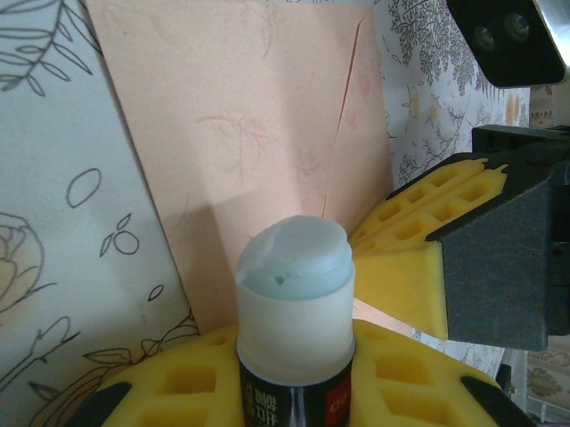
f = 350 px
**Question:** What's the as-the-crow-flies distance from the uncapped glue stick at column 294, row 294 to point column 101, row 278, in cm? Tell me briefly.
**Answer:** About 4.0 centimeters, straight-line.

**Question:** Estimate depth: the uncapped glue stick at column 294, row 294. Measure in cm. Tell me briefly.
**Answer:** The depth is 5.8 centimeters.

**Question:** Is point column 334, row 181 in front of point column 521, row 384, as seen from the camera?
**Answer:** yes

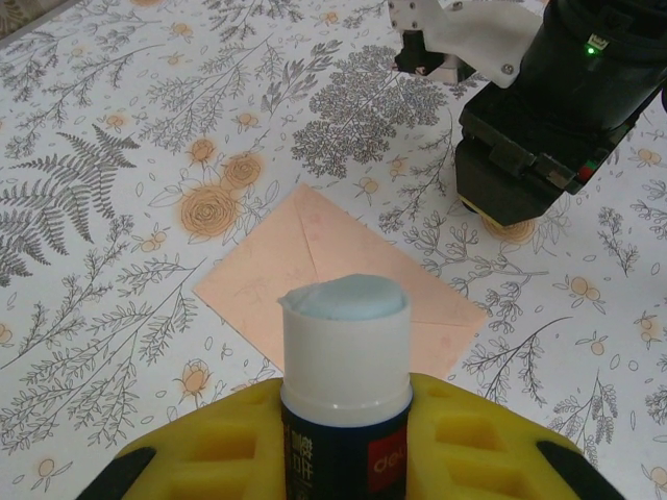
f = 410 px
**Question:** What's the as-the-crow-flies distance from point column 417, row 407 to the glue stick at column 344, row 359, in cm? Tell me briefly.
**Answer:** About 2.1 centimeters, straight-line.

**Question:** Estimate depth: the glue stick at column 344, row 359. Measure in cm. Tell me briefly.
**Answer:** The depth is 6.4 centimeters.

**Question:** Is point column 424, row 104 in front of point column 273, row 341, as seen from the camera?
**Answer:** no

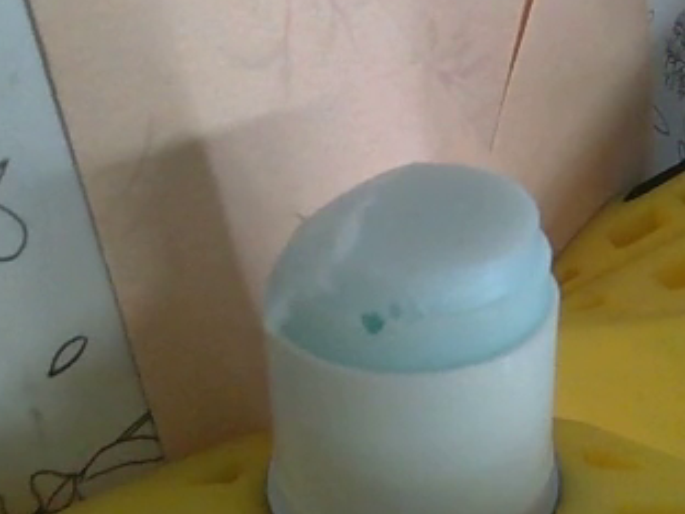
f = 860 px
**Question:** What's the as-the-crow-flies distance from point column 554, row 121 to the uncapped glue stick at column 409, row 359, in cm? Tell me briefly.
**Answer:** About 8.2 centimeters, straight-line.

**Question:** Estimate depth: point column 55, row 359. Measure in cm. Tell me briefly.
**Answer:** The depth is 8.0 centimeters.

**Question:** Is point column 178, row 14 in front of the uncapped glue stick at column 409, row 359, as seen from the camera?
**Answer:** no

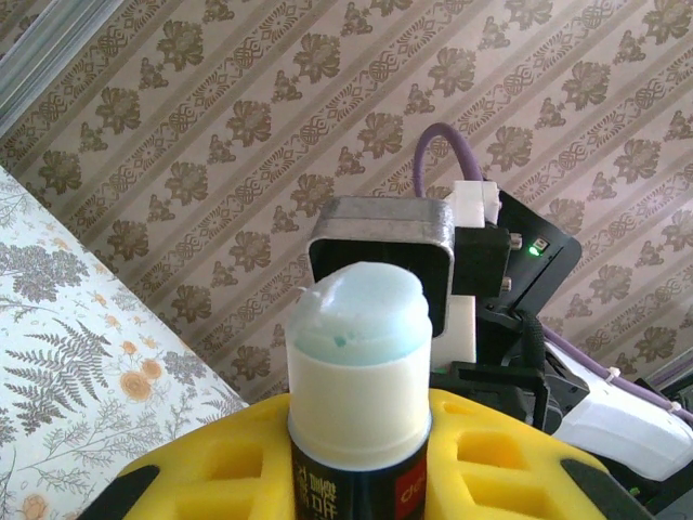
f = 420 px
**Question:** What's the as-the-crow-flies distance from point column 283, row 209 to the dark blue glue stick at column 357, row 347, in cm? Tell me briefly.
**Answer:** About 61.0 centimeters, straight-line.

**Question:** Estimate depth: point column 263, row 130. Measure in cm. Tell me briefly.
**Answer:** The depth is 62.5 centimeters.

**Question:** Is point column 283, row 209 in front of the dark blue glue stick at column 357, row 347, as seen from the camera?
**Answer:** no

